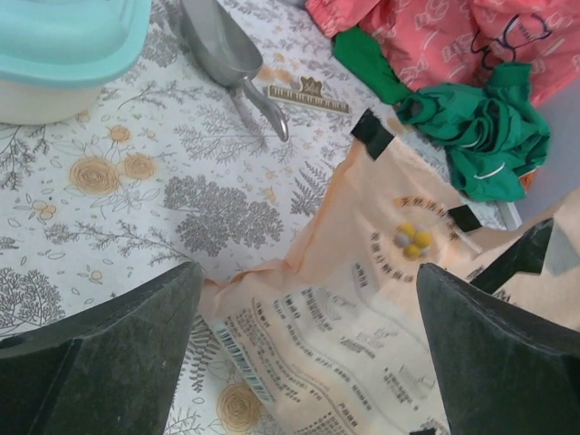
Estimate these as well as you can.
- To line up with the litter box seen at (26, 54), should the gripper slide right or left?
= left
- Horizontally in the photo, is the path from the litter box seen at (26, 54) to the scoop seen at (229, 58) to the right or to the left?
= right
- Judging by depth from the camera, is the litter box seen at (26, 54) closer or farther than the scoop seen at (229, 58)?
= closer
